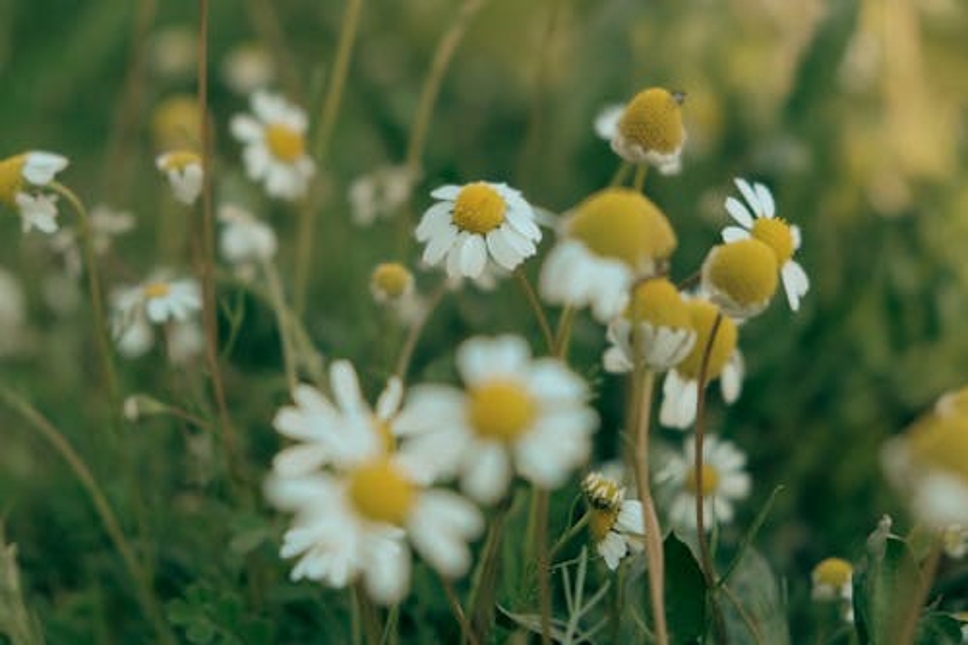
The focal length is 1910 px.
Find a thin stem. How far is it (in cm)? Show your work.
Location: (95, 297)
Opposite edges: (66, 186), (117, 419)
Apparent size = √((117 - 66)² + (419 - 186)²) = 239 px
True size ≈ 2.7 cm
Depth = focal length · true size / apparent size = 1910 · 2.7 / 239 = 21.6 cm
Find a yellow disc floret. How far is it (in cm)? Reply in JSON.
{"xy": [624, 227], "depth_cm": 17.0}
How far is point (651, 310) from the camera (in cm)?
17.7
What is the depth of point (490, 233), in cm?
20.1
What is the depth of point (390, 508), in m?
0.158
